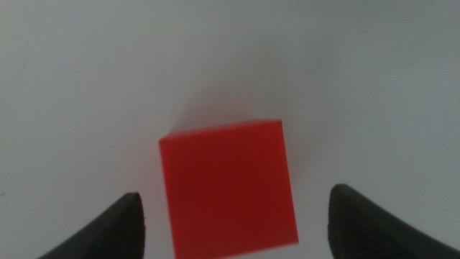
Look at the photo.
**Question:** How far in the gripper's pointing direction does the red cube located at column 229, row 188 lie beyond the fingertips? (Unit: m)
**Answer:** 0.022 meters

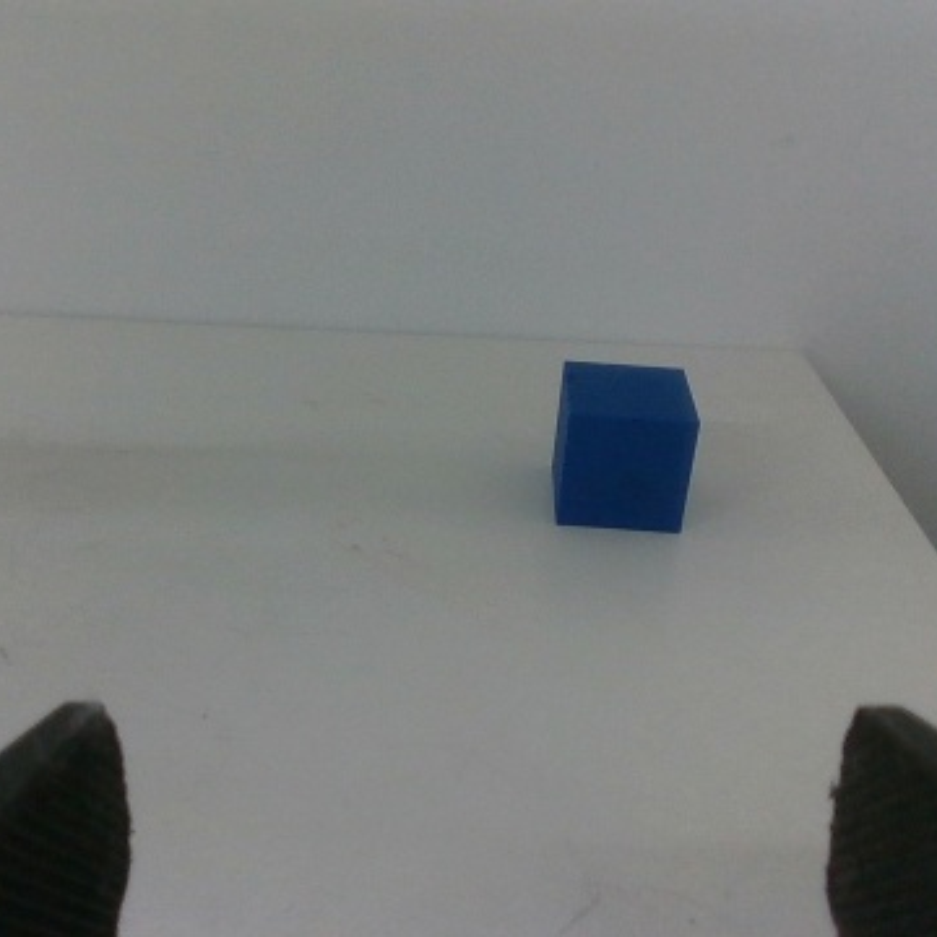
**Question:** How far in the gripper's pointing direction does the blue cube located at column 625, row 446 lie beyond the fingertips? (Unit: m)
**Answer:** 0.328 meters

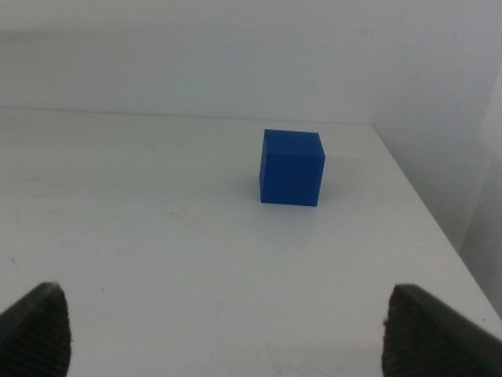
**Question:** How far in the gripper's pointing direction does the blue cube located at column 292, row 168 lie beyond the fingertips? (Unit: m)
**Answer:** 0.327 meters

